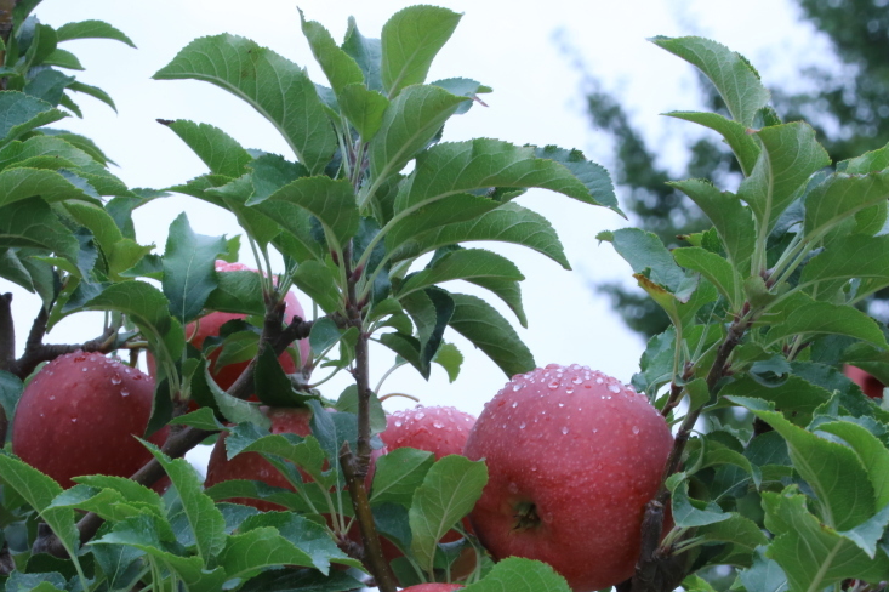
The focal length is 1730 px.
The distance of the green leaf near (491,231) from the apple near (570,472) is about 9.4 cm.
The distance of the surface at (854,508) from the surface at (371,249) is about 19.4 cm.
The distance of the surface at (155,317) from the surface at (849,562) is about 27.6 cm.
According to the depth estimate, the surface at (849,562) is 53.5 cm from the camera.
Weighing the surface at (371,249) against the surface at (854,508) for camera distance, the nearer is the surface at (854,508).
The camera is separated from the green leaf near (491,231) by 63.2 cm.
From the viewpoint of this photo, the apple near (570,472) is 64.2 cm away.
